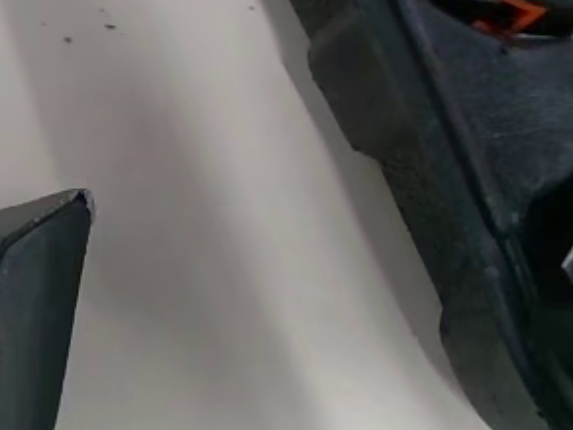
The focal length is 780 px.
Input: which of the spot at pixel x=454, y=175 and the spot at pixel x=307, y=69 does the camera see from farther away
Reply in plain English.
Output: When the spot at pixel x=454, y=175 and the spot at pixel x=307, y=69 are compared by camera distance, the farther is the spot at pixel x=307, y=69.
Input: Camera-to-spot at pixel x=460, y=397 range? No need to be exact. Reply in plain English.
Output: Relative to the camera, the spot at pixel x=460, y=397 sits at a depth of 12 cm.
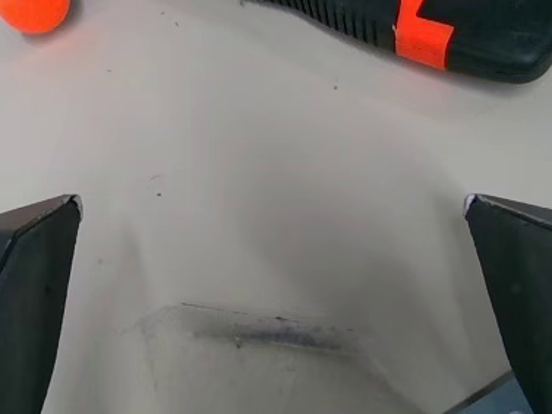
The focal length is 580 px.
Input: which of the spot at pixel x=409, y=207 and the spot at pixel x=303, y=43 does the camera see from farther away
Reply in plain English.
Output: When the spot at pixel x=409, y=207 and the spot at pixel x=303, y=43 are compared by camera distance, the farther is the spot at pixel x=303, y=43.
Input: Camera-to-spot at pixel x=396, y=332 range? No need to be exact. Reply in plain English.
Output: Relative to the camera, the spot at pixel x=396, y=332 sits at a depth of 11 cm.
